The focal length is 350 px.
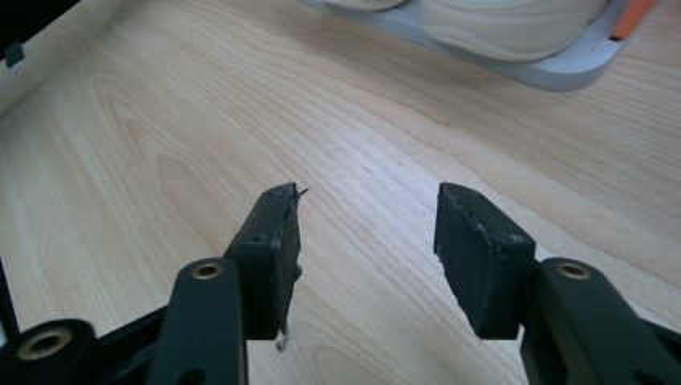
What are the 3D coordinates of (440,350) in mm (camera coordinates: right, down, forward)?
(41, 65, 142)

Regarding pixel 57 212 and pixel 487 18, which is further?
pixel 57 212

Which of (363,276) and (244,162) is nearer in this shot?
(363,276)

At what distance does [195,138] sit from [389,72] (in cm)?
14.0

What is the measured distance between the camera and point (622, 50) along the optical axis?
18.3cm

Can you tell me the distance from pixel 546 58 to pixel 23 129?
41.6cm

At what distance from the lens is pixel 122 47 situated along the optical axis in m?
0.333

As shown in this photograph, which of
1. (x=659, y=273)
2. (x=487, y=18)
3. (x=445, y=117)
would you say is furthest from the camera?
(x=445, y=117)

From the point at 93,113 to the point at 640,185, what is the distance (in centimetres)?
37.4

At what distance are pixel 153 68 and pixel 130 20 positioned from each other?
10.3 cm

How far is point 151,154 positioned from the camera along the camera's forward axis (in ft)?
0.815

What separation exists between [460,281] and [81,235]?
24.9 cm

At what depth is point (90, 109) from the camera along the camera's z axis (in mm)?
298

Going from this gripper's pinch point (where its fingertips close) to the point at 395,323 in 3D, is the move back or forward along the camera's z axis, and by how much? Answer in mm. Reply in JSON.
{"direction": "forward", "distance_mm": 39}

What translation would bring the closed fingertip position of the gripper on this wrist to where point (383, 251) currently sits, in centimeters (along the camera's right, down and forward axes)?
(1.2, 2.2, 5.6)

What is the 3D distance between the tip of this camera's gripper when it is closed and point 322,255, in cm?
7.1

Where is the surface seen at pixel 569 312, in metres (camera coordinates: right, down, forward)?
(0.038, 0.020, 0.057)

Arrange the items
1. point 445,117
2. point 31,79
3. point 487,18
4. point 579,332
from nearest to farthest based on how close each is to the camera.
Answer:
1. point 579,332
2. point 487,18
3. point 445,117
4. point 31,79

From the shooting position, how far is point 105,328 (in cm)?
19.2

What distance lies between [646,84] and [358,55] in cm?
15.8

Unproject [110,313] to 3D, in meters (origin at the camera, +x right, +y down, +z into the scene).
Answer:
(-0.130, 0.069, 0.195)

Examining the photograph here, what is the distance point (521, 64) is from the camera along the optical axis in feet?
0.601

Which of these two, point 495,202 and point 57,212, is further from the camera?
point 57,212

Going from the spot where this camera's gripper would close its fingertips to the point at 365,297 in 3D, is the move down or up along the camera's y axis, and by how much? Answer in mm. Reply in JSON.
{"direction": "down", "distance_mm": 42}

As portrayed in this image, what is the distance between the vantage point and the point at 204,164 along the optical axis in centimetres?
22.9

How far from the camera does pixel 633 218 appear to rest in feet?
0.474

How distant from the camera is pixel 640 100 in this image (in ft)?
0.550
